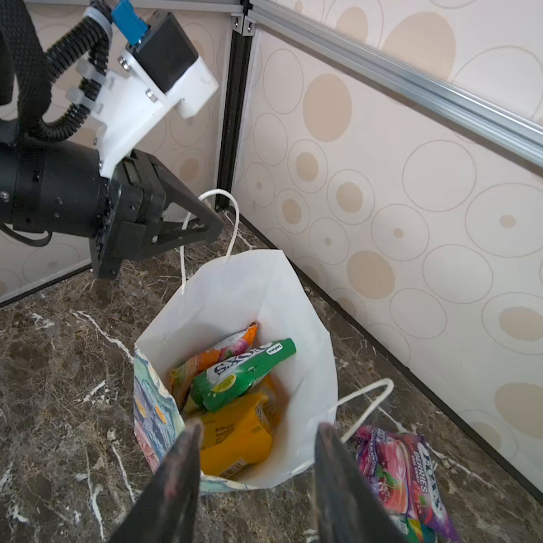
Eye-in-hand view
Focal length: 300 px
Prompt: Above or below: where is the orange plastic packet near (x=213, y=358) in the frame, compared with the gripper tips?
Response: Above.

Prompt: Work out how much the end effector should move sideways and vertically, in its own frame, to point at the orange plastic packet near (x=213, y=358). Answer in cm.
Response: Left: 5.6 cm and down: 20.4 cm.

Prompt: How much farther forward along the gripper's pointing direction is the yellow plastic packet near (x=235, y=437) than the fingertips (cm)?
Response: About 17.1 cm.

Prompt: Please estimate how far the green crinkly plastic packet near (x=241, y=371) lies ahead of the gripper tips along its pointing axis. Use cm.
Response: About 21.5 cm.

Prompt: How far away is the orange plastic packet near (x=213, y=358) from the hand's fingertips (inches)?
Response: About 13.3 in.

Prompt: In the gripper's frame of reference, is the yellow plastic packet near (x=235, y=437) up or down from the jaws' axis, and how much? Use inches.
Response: Down: 9.2 in.

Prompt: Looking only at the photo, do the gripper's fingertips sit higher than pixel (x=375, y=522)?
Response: Yes.

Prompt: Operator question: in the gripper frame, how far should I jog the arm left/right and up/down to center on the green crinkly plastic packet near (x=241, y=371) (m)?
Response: Left: 0.015 m and down: 0.182 m.

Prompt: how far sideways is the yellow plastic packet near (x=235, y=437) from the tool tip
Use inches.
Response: Left: 0.8 in.

